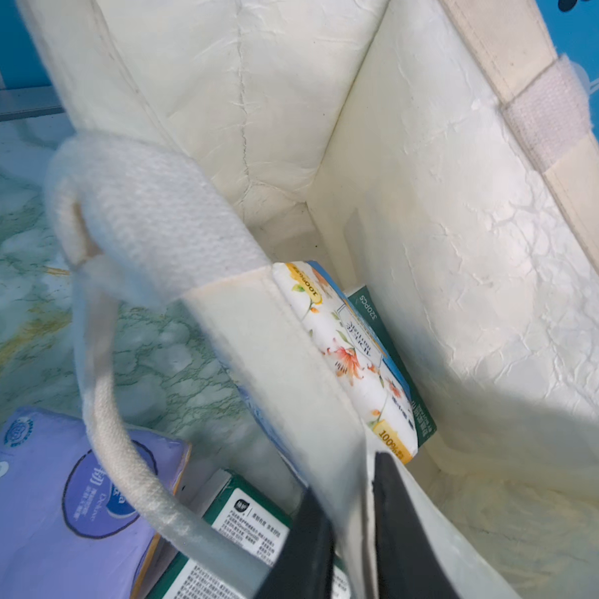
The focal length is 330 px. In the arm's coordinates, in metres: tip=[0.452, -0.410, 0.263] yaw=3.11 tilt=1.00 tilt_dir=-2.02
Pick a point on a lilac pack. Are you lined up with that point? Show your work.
Lilac pack: at (45, 533)
Going straight down, the gripper lands at: (199, 449)
Error right in the image ≈ -0.081 m
Error up in the image ≈ -0.034 m
Image right, in the arm's axes = (cos(yaw), sin(yaw)) = (cos(3.11), sin(3.11)) = (-1.000, 0.032)
Image up, in the arm's axes = (-sin(yaw), cos(yaw)) = (-0.032, -1.000)
Move = error right × image right + error up × image up = -0.081 × (-1.000, 0.032) + (-0.034) × (-0.032, -1.000) = (0.082, 0.031) m
Target = tip + move = (0.452, -0.410) + (0.082, 0.031) = (0.534, -0.379) m
Length of the move = √(0.082² + 0.031²) = 0.088 m
Lined up (within 0.02 m)? 0.088 ≥ 0.02, so no
